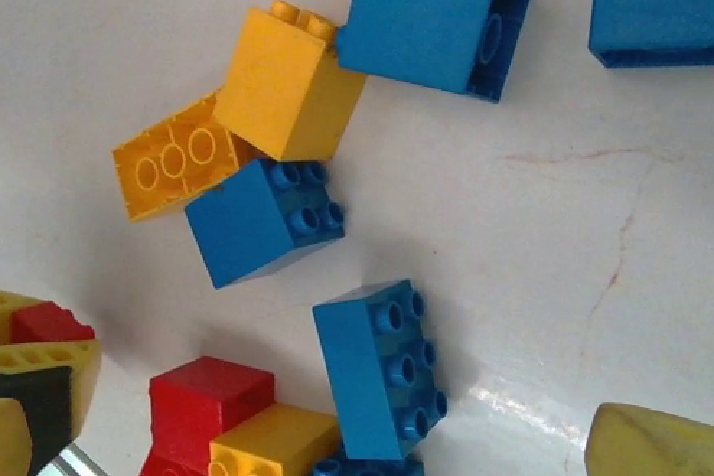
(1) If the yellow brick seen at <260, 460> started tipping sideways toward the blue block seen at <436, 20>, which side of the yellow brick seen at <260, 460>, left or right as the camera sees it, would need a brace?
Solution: Right.
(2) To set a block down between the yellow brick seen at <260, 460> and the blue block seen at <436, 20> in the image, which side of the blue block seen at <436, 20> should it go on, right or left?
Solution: Left.
